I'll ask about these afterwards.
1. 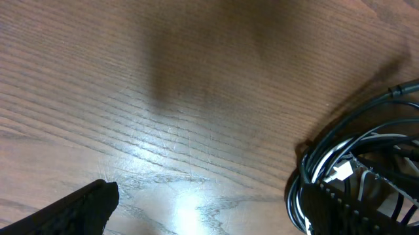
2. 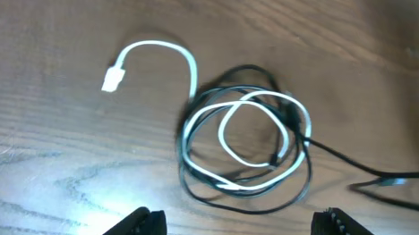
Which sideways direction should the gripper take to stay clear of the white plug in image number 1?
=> left
